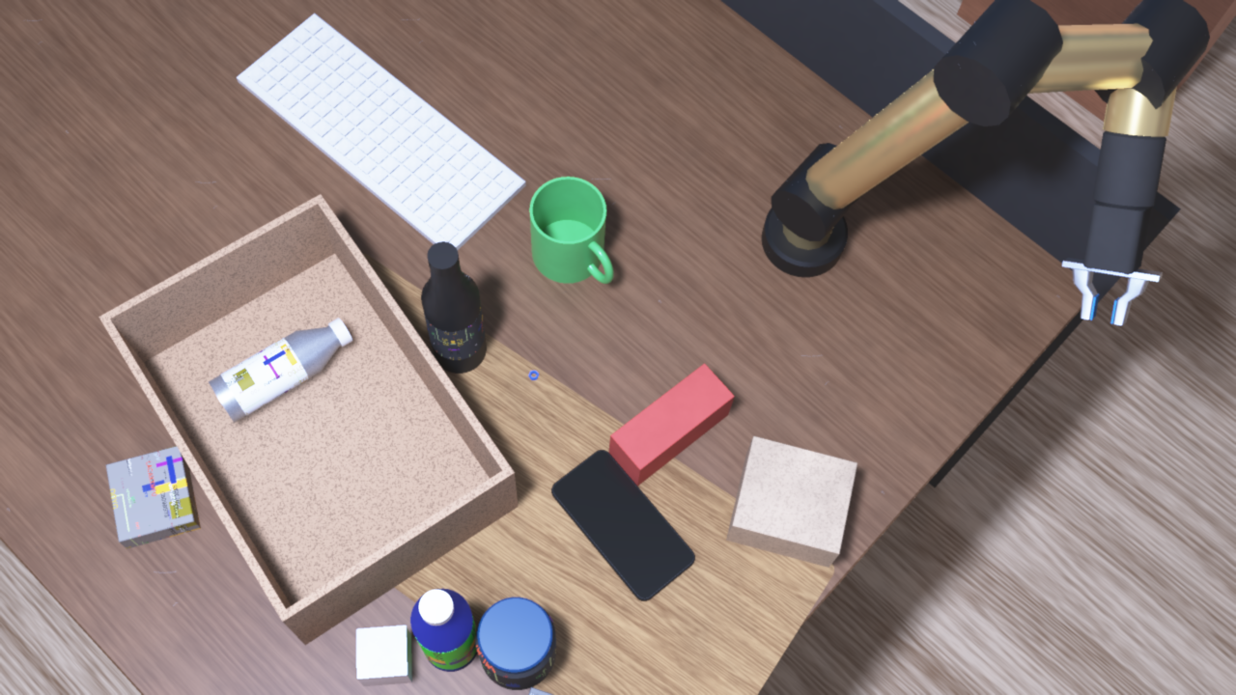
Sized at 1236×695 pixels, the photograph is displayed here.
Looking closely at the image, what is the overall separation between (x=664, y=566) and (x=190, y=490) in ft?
1.664

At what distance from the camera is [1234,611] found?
217.8 cm

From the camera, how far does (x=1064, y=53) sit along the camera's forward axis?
3.621 ft

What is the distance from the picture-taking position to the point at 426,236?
1530 millimetres

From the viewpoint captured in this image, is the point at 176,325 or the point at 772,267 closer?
the point at 176,325

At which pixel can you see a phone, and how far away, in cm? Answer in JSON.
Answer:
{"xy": [623, 525], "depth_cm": 140.0}

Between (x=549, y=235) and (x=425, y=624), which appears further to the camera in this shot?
(x=549, y=235)

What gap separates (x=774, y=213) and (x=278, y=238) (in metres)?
0.561

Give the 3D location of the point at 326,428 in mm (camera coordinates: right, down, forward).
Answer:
(-318, 88, 1435)

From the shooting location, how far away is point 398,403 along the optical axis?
1.450m

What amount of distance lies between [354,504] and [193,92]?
57.0cm

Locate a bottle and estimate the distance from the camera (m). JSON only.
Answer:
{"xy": [453, 312], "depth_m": 1.332}

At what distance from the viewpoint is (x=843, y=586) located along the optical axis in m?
2.169

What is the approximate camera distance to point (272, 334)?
58.13 inches

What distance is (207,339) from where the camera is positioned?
57.91 inches

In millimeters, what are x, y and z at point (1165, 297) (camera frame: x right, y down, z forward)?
(1002, -91, 2403)

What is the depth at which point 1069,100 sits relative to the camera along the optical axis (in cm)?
256.5

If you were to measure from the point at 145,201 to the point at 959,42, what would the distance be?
0.955 meters
